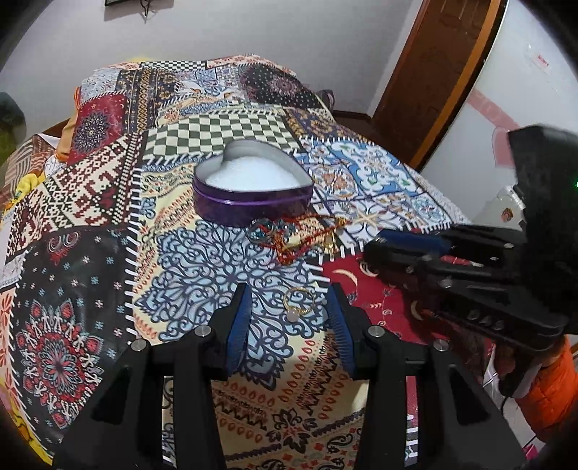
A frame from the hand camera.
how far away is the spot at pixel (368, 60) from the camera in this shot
56.3 inches.

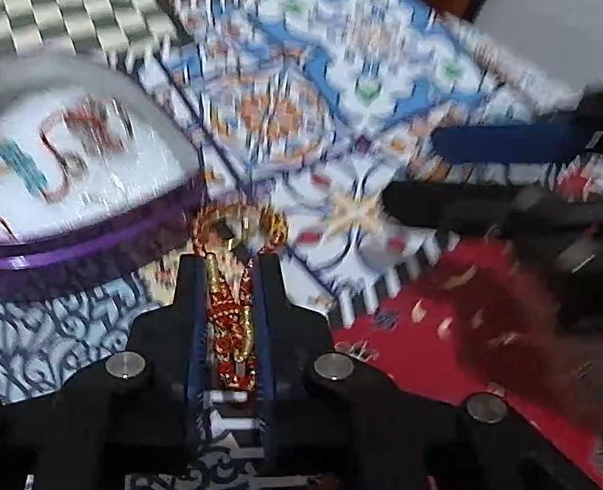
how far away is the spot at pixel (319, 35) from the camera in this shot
10.7 inches.

